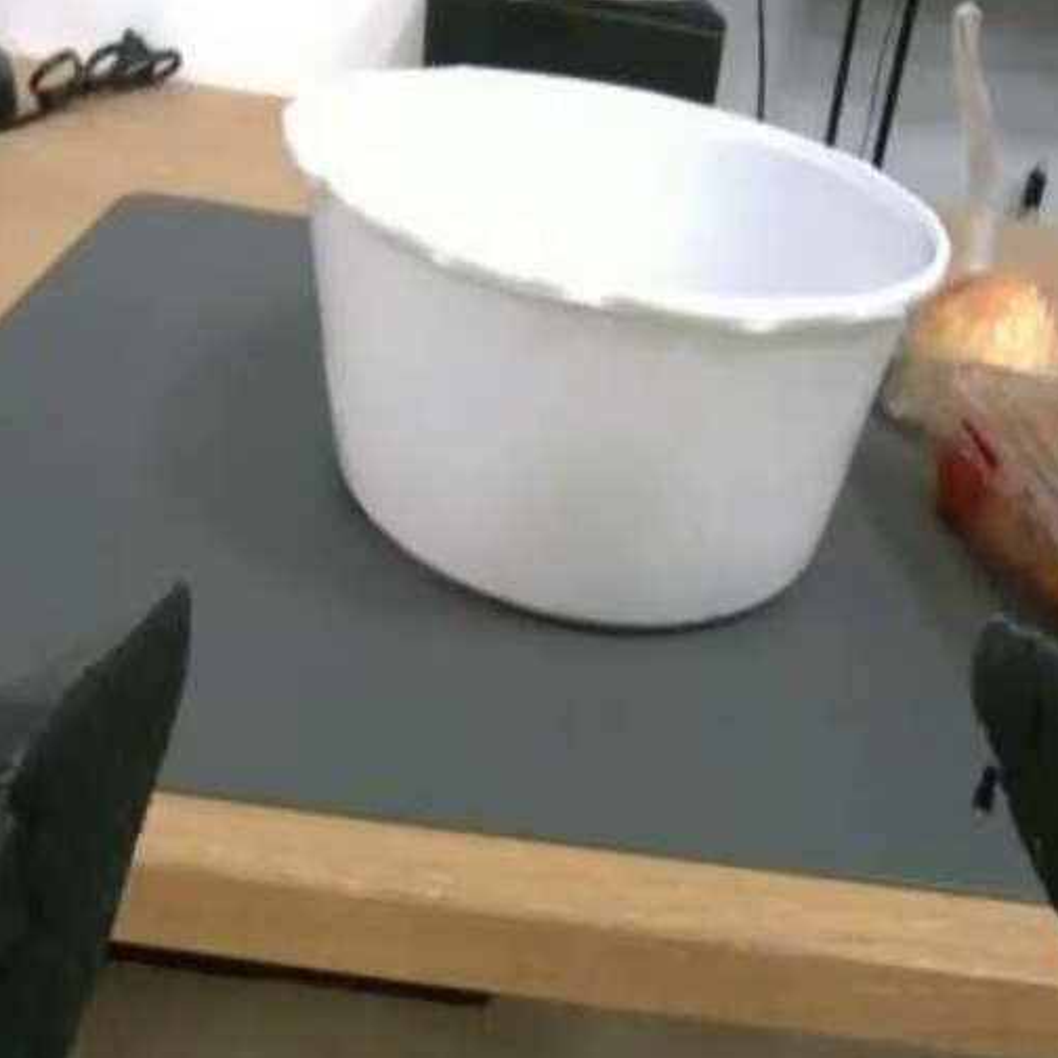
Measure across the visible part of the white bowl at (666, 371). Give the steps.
True span ≈ 18.0 cm
Opposite edges: (318, 281), (863, 422)
Span in the image = √((863 - 318)² + (422 - 281)²) = 563 px
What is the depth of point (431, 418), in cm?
31.2
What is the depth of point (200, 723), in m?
0.285
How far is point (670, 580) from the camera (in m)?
0.326
